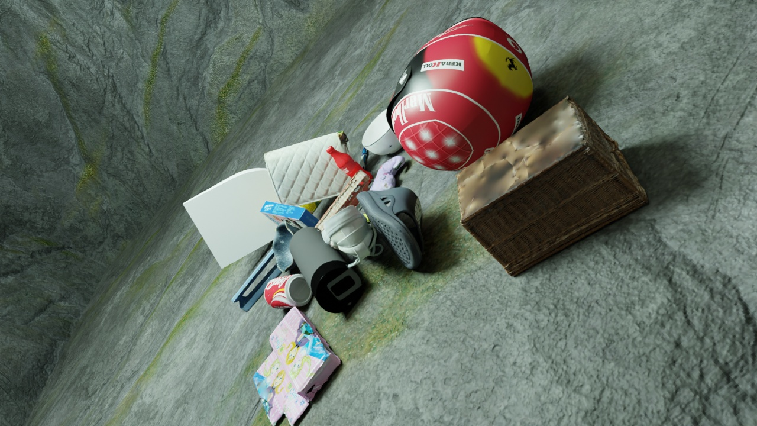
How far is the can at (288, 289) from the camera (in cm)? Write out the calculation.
Opposite edges: (264, 291), (311, 291)
True size ~ 9.6 cm
Size in pixels = 311 - 264 = 47 px
Focal length ~ 540 px
Distance from the camera = focal length * true size / size in pixels = 540 * 9.6 / 47 = 110.3 cm
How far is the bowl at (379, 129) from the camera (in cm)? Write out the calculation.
Opposite edges: (379, 113), (396, 152)
True size ~ 9.3 cm
Size in pixels = sqrt((396 - 379)**2 + (152 - 113)**2) = 43 px
Distance from the camera = focal length * true size / size in pixels = 540 * 9.3 / 43 = 116.8 cm
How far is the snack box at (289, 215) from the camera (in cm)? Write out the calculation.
Opposite edges: (259, 210), (318, 221)
True size ~ 13.5 cm
Size in pixels = sqrt((318 - 259)**2 + (221 - 210)**2) = 60 px
Distance from the camera = focal length * true size / size in pixels = 540 * 13.5 / 60 = 121.5 cm
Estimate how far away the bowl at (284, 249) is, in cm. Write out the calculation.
Opposite edges: (288, 222), (281, 271)
True size ~ 11.0 cm
Size in pixels = sqrt((288 - 281)**2 + (271 - 222)**2) = 49 px
Distance from the camera = focal length * true size / size in pixels = 540 * 11.0 / 49 = 121.2 cm
